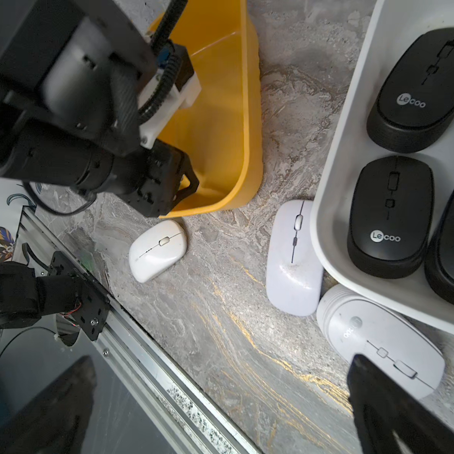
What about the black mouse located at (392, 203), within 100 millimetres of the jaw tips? Nope.
